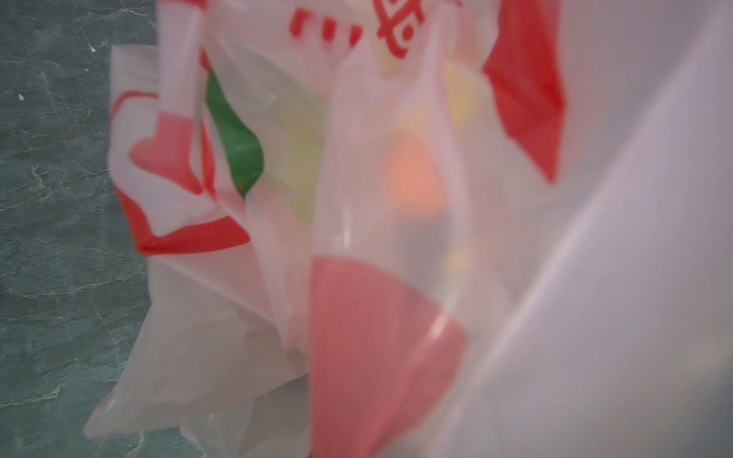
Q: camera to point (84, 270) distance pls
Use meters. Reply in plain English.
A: Its depth is about 0.167 m.
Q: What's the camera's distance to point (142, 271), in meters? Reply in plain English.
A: 0.174 m, roughly.
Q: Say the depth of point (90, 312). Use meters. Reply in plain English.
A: That's 0.163 m.
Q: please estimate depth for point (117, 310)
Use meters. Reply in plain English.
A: About 0.167 m.
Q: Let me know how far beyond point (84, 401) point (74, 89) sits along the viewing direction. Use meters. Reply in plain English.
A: Around 0.030 m, I think.
